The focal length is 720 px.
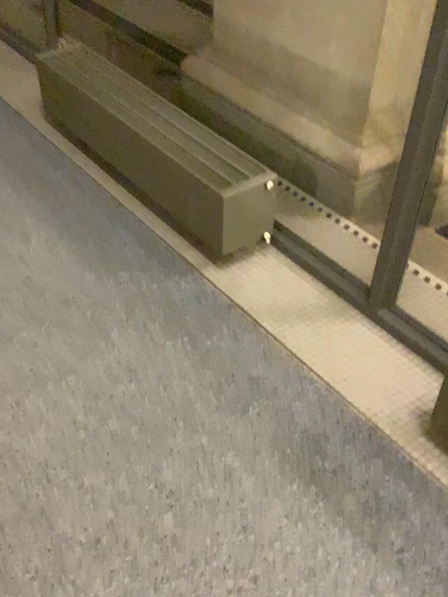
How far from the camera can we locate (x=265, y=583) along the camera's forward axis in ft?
4.63

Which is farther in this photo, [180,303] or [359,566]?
[180,303]

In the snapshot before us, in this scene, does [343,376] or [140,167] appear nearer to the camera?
[343,376]

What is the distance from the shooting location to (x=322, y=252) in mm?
2264

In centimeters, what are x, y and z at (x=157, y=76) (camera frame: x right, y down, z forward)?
(-31, -104, 338)

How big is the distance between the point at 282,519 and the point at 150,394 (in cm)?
47

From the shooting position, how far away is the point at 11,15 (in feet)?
12.6

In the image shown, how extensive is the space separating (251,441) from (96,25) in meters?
2.78

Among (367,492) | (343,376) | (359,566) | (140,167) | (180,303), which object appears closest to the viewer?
(359,566)

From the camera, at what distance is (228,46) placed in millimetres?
2810

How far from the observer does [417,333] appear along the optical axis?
1840 millimetres

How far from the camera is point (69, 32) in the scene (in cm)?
366

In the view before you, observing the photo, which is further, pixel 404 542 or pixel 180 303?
pixel 180 303

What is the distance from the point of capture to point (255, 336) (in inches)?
77.6

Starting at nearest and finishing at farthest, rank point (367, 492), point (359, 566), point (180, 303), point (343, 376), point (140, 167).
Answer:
point (359, 566)
point (367, 492)
point (343, 376)
point (180, 303)
point (140, 167)

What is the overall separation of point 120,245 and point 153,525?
1.02 meters

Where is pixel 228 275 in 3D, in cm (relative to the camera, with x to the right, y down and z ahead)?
(1, -7, 215)

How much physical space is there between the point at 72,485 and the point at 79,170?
55.4 inches

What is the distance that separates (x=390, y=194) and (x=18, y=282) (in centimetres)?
109

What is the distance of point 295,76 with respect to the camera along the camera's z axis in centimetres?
250

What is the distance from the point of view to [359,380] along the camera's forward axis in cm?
186

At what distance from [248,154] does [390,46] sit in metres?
0.75

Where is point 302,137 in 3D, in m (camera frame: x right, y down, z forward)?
(0.27, -0.56, 2.52)
